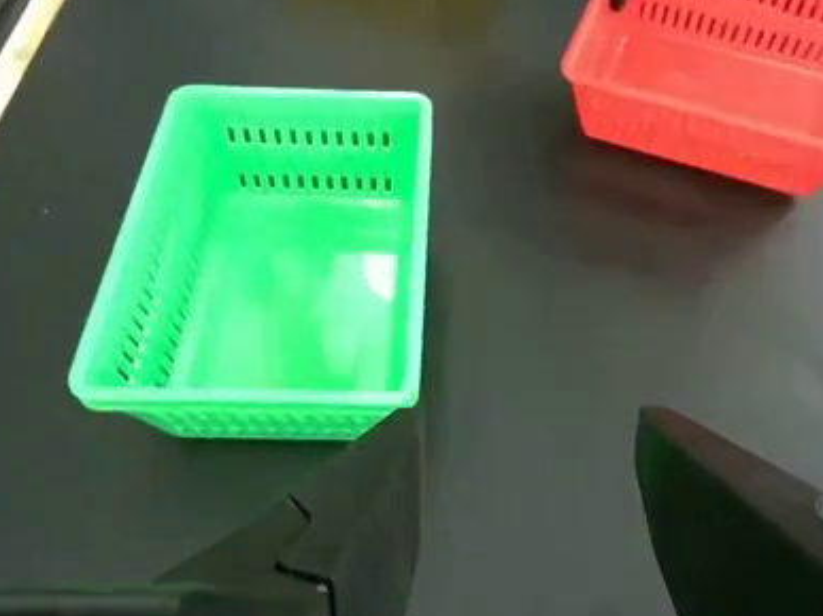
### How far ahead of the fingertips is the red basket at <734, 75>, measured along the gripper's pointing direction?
about 339 mm

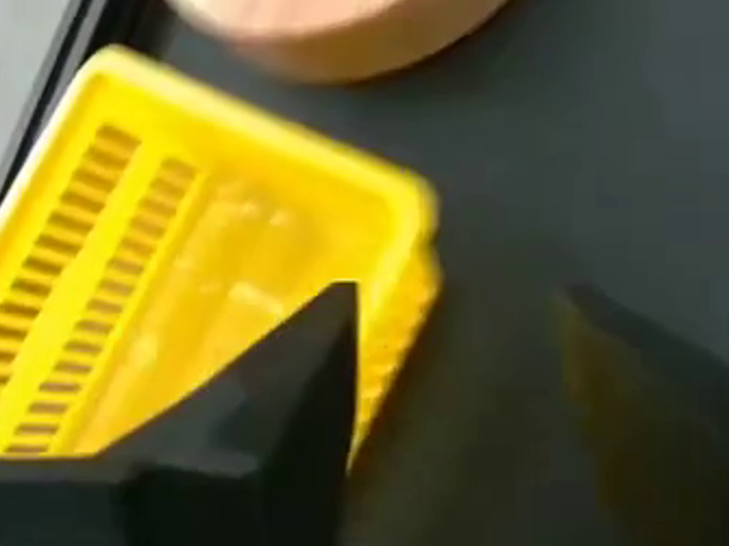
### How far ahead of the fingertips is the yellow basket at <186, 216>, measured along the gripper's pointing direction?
about 122 mm

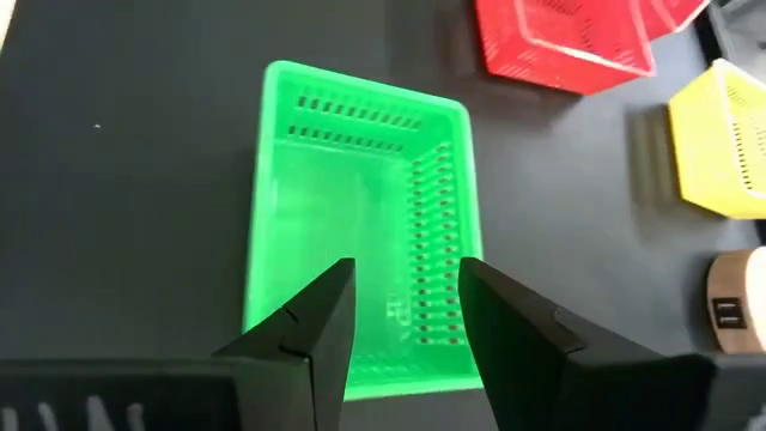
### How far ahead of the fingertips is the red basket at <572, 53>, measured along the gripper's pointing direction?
about 240 mm

